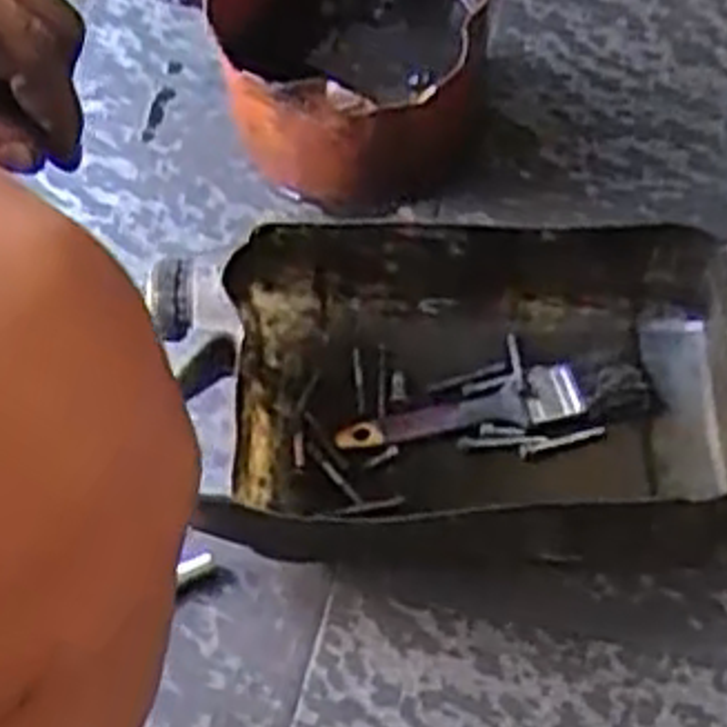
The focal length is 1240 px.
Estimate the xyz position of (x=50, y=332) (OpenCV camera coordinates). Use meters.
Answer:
(-0.056, -0.005, 0.223)

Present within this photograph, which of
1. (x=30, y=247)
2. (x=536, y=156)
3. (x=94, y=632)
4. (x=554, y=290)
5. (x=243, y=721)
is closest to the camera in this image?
(x=30, y=247)

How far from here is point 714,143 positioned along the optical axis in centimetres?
83.7

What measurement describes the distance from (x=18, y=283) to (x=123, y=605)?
0.256 feet

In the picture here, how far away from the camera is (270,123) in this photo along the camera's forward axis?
0.788m

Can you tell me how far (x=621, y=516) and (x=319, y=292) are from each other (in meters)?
0.234

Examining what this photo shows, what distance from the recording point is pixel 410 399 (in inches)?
28.57

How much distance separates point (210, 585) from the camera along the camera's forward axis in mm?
670

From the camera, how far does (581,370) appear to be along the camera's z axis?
72.6 centimetres

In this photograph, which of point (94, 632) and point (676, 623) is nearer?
point (94, 632)

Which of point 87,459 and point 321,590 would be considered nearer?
point 87,459

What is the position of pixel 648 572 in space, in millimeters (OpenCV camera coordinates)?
(152, 112, 661)

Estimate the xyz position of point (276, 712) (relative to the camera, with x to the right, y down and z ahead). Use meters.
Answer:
(-0.045, 0.181, 0.632)

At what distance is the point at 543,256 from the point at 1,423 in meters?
0.520

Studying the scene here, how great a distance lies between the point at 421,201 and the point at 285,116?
4.56 inches

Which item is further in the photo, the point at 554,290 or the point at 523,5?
the point at 523,5

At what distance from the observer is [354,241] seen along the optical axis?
70.9cm

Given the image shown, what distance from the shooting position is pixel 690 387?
706 millimetres

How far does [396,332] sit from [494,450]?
100 millimetres

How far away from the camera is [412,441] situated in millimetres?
714

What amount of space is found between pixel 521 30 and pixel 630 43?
0.077 meters

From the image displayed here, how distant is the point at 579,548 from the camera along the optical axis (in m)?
0.644

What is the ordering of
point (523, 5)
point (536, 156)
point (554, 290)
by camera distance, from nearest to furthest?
point (554, 290), point (536, 156), point (523, 5)
